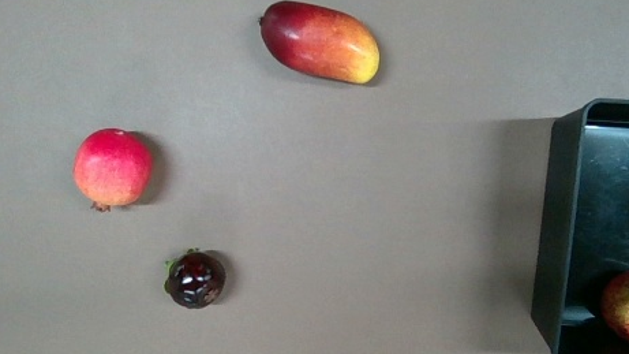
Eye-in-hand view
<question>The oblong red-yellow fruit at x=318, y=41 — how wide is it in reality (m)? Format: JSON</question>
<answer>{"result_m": 0.061}</answer>
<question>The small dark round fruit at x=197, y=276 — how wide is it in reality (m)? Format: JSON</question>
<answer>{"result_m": 0.060}</answer>
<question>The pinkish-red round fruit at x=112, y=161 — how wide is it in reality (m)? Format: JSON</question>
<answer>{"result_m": 0.074}</answer>
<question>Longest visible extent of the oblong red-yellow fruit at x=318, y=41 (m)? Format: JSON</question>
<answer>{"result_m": 0.117}</answer>
